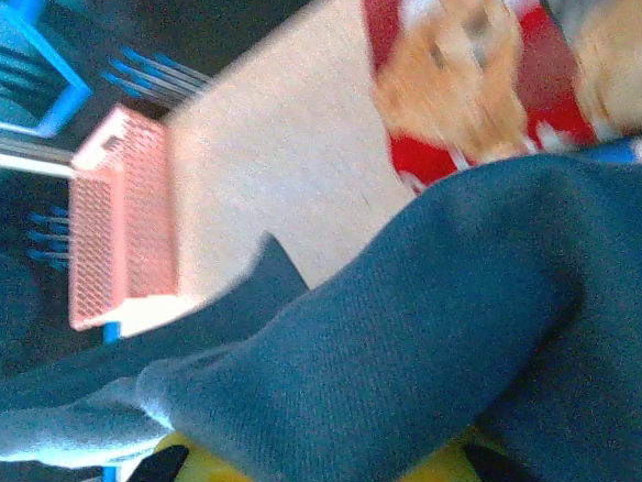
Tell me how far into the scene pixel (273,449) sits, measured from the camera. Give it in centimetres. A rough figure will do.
Estimated at 6 cm.

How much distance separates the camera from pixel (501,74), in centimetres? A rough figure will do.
Depth: 25 cm.

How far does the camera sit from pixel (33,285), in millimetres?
It's 830 mm away.

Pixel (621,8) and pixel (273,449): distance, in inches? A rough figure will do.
It's about 10 in.

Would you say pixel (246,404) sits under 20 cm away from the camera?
yes

